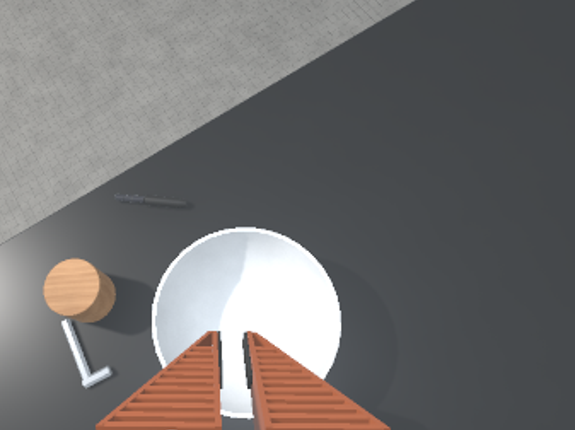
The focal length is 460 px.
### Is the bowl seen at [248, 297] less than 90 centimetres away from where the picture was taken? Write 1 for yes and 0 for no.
1

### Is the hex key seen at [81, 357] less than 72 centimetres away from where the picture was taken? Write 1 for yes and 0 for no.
1

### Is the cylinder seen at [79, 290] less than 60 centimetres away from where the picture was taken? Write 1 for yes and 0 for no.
1

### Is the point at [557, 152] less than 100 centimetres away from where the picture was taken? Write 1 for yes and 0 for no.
1

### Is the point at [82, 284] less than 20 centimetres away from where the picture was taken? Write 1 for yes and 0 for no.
0

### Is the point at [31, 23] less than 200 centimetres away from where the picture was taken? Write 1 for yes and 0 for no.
1

